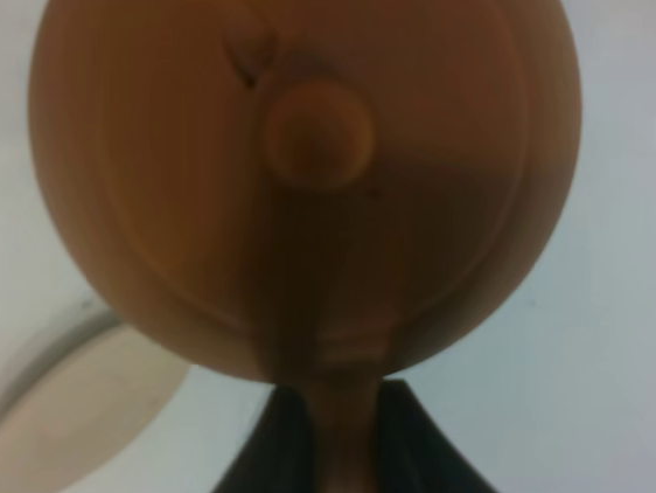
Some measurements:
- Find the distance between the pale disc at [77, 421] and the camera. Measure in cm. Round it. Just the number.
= 33
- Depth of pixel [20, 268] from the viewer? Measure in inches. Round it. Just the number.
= 9
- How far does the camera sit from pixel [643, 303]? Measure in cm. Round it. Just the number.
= 41
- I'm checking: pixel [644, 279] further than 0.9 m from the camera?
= Nope
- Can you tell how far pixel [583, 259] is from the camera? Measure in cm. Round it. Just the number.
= 39
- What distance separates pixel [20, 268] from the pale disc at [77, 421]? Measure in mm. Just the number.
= 117
